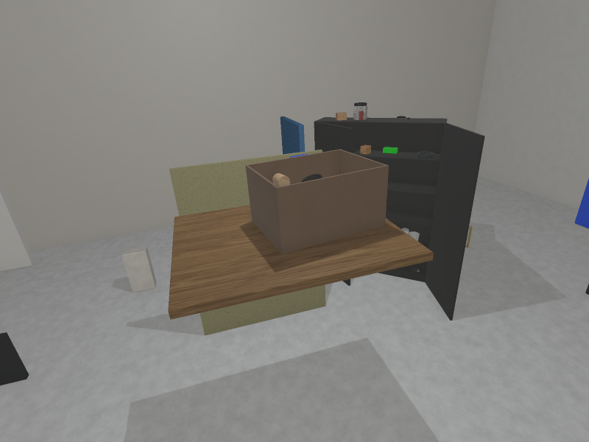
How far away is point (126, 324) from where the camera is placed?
2.204 metres

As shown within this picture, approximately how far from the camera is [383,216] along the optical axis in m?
1.189

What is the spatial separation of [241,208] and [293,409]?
0.978m

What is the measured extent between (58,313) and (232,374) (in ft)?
4.680

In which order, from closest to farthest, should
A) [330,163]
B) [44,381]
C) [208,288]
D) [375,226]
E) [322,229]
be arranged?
[208,288], [322,229], [375,226], [330,163], [44,381]

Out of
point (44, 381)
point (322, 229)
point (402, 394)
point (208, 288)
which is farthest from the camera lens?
point (44, 381)

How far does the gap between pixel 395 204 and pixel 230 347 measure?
1.494 meters

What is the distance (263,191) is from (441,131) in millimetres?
1561

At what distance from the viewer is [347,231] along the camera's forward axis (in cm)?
114.4

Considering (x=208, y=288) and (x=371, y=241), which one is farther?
(x=371, y=241)

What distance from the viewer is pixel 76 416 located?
1.623m

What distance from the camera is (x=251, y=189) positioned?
1.223m

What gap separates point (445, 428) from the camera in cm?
147.5

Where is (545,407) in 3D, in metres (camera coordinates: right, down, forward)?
(1.141, 0.844, 1.538)

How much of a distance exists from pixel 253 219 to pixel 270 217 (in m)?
0.215

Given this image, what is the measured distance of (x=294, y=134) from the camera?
7.898ft

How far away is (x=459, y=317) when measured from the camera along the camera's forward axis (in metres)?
2.092

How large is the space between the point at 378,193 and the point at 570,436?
1.346 m

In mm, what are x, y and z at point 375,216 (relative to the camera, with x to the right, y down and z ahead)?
(279, -17, 1173)

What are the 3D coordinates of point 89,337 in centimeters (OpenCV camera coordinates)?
(-127.7, 72.7, 211.1)

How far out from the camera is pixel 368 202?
3.732 feet

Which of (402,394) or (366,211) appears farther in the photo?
(402,394)

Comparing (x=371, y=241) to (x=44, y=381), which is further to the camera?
(x=44, y=381)
